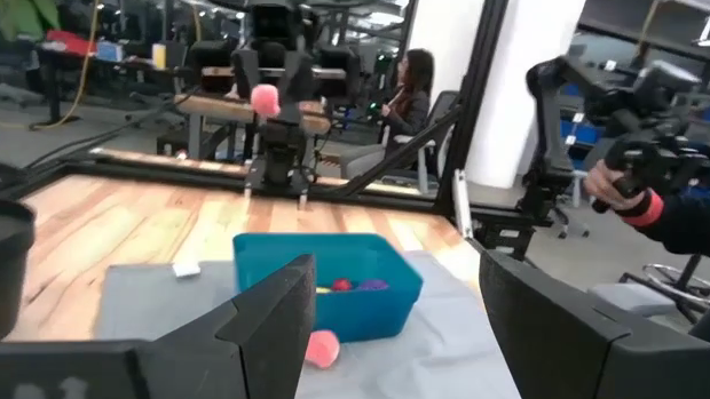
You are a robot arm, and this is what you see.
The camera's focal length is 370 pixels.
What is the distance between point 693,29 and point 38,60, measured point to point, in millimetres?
About 7055 mm, straight-line.
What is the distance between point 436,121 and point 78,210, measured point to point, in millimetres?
About 639 mm, straight-line.
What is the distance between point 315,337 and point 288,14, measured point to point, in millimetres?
About 352 mm, straight-line.
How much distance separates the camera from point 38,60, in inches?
Its depth is about 145.8 in.
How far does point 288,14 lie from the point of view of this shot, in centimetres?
Roughly 42.4 cm from the viewpoint.
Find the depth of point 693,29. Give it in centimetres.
That's 417.1 cm.
